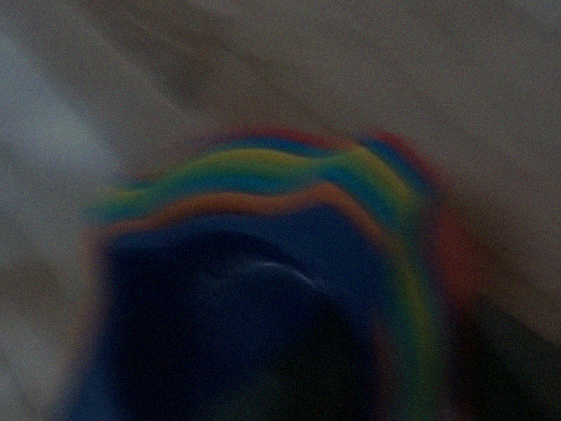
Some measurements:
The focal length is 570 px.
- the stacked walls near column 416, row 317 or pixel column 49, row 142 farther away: pixel column 49, row 142
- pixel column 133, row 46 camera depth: 26 centimeters
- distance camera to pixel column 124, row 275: 11 centimeters
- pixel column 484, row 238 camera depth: 15 centimeters
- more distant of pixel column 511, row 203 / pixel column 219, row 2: pixel column 219, row 2
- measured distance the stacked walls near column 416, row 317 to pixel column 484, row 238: 6 centimeters
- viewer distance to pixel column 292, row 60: 19 centimeters
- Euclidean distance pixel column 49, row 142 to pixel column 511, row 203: 26 centimeters
